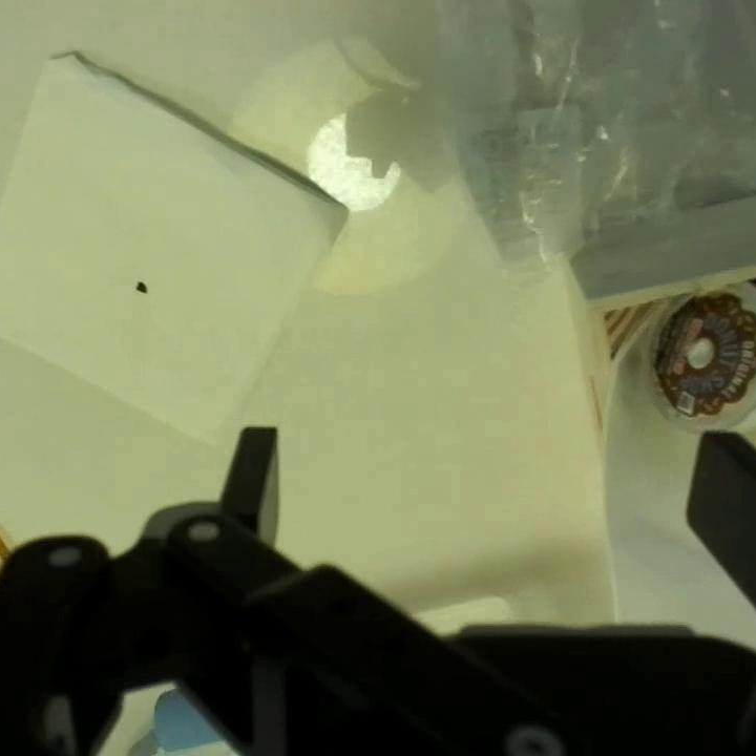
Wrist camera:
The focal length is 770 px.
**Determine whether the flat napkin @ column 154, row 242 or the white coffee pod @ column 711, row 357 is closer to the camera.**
white coffee pod

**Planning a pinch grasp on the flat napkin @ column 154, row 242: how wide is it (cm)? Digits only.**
12.1

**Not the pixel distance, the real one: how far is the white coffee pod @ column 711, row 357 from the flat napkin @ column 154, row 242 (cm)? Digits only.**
20.4

